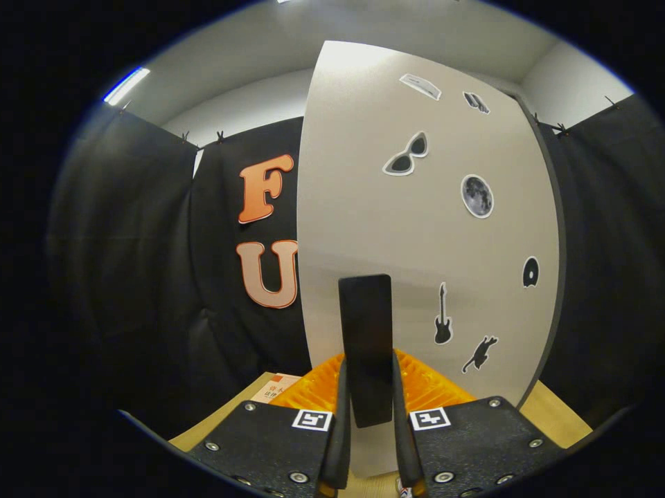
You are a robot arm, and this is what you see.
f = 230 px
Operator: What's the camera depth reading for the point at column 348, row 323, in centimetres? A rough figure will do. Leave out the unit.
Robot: 14
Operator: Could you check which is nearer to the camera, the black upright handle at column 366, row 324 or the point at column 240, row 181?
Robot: black upright handle at column 366, row 324
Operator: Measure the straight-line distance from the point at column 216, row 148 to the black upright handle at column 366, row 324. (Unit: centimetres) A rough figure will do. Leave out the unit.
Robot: 133
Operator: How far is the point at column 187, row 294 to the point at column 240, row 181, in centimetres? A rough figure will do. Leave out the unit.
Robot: 63
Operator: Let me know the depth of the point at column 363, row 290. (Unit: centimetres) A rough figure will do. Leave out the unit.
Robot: 15
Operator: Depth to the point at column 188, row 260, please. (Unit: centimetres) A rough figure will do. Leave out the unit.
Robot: 93
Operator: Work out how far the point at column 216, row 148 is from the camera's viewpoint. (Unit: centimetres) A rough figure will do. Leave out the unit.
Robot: 103
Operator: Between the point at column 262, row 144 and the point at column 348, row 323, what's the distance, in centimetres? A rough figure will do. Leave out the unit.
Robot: 108
